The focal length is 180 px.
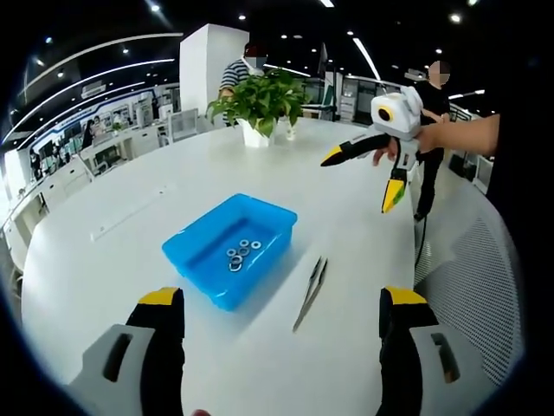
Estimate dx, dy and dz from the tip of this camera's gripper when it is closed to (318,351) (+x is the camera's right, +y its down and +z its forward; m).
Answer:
(0.038, 0.097, 0.036)

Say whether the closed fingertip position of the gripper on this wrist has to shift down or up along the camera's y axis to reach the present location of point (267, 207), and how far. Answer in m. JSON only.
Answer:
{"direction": "up", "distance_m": 0.061}

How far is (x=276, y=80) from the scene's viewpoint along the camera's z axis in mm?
592

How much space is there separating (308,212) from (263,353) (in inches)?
10.61

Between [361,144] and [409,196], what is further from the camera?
[409,196]

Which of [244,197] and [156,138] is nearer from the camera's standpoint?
[244,197]

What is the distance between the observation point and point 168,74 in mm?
3493

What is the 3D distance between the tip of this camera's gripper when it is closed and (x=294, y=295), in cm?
11.4

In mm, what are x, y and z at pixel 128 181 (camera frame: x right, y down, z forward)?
(-563, -101, 500)

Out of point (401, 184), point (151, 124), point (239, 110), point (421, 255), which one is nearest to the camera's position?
point (401, 184)

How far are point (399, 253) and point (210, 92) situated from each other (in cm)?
335.9

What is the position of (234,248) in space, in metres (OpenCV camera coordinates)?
(-0.073, 0.062, 0.279)

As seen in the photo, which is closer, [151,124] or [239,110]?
[239,110]

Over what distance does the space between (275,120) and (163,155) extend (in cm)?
56.2

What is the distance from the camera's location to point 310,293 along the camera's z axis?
21.8 centimetres

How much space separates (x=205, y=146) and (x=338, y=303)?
2.752ft

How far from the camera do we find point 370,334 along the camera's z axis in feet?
0.527

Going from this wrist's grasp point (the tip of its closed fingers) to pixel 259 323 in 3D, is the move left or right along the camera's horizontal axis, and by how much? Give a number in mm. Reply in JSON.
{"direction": "left", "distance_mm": 28}

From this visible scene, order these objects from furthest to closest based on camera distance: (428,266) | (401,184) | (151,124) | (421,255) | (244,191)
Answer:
(151,124) > (244,191) > (421,255) > (428,266) > (401,184)

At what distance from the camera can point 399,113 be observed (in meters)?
0.194

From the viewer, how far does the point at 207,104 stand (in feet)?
8.496

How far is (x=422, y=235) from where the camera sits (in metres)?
0.305

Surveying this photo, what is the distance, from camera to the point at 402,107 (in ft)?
0.624

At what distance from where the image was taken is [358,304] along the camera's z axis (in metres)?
0.198

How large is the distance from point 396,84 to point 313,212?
6271 mm

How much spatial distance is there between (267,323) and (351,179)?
44.6cm

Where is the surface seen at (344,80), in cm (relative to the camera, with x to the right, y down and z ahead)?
(213.0, -429.9, 474.4)
